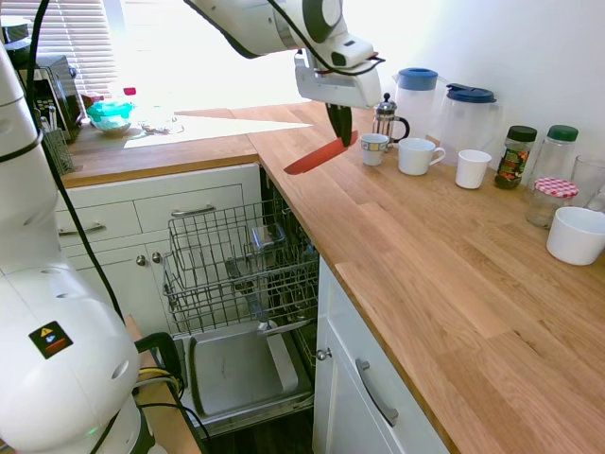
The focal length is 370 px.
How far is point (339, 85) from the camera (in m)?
0.67
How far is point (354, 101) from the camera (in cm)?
66.9
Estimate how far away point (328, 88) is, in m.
0.70
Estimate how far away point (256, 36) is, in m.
0.57
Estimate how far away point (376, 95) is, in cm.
65.0
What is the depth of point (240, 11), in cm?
55.4
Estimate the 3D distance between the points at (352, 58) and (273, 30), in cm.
13.8
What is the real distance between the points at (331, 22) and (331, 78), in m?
0.14
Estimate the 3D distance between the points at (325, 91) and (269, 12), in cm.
20.4
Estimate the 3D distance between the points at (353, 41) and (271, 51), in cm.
14.8
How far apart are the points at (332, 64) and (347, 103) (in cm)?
7.8
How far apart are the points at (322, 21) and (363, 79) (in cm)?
12.6
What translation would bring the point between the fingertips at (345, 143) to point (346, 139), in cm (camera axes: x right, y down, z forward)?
0.0, -0.4, -1.8
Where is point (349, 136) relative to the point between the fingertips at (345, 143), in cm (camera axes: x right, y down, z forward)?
0.6, -1.0, -1.6
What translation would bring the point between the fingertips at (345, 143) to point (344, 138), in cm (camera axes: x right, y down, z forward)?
-0.5, -0.4, -2.4
